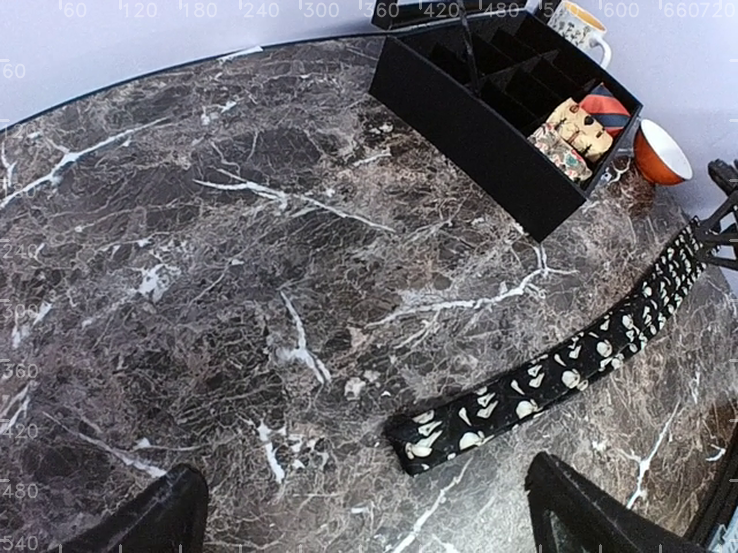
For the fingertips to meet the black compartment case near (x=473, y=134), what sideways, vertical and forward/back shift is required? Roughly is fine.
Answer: Head 10 cm right, 7 cm up and 30 cm forward.
